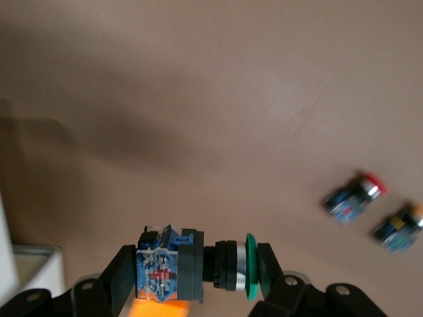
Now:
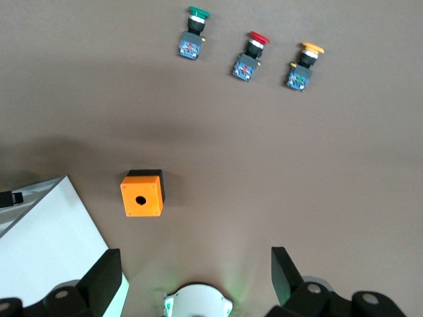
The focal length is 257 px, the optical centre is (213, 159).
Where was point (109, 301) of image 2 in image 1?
on the gripper
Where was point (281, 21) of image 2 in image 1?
[398, 172]
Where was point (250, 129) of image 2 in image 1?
[312, 268]
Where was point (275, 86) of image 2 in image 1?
[360, 234]
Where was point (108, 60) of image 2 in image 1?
[186, 138]
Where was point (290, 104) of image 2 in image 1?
[367, 257]
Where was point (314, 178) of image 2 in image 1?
out of view
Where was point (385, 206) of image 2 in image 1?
out of view
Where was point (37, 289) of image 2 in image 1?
out of view
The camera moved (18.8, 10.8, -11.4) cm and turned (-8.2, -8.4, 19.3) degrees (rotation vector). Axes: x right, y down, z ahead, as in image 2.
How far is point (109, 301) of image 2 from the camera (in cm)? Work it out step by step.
In image 1: it moves with the camera, so can't triangulate
Depth ≈ 13.0 cm
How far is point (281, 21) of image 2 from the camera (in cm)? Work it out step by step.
In image 1: (398, 172)
Lens distortion: small
With the camera's turn undone = (398, 172) rotated by (8.2, 8.4, -19.3) degrees = (453, 56)
Parallax in x = 453 - 281 = 172 px
Pixels from centre = 453 - 213 = 240 px
Depth = (focal length * move right - pixels from centre * move ahead) / parallax = (257 * 18.8 - 240 * (-11.4)) / 172 = (4831.6 - (-2736)) / 172 = 7567.6 / 172 = 44.0 cm
